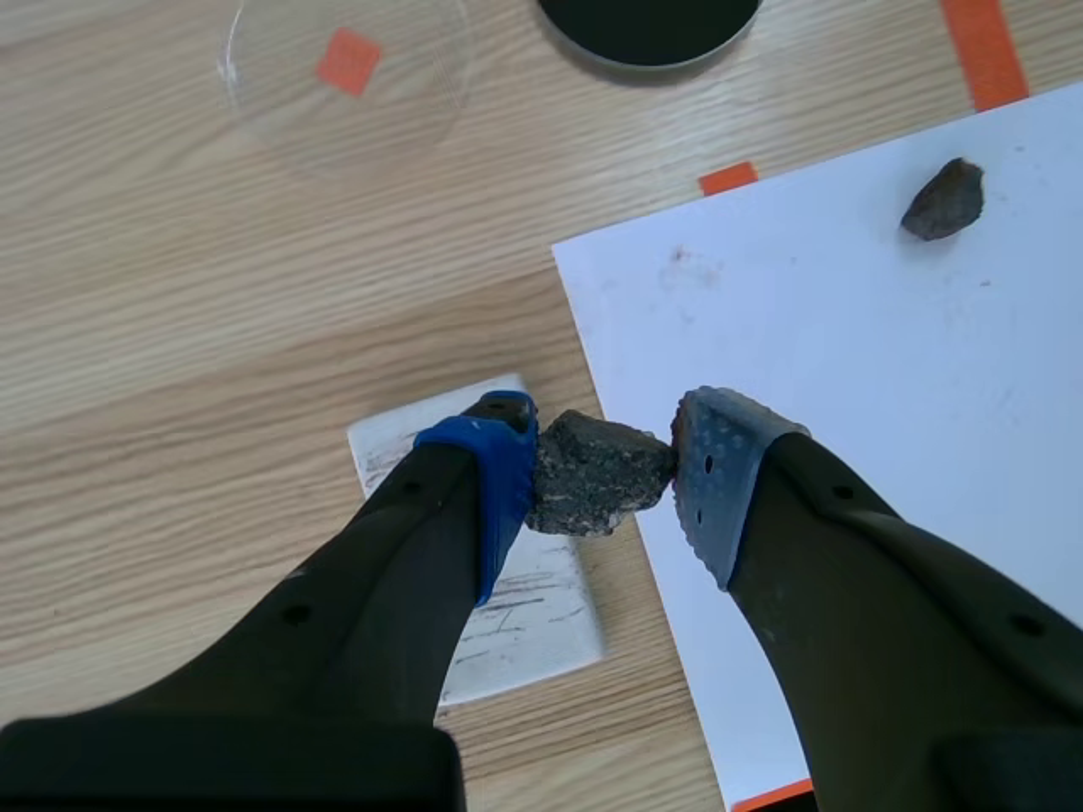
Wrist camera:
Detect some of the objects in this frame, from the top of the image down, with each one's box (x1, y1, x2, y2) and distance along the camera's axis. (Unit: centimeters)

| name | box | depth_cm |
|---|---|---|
| orange tape | [941, 0, 1031, 112] | 23.4 |
| clear plastic dish | [222, 0, 474, 178] | 24.1 |
| orange tape | [318, 29, 382, 96] | 24.1 |
| white sheet of paper | [553, 85, 1083, 804] | 23.1 |
| orange tape | [699, 162, 758, 196] | 23.6 |

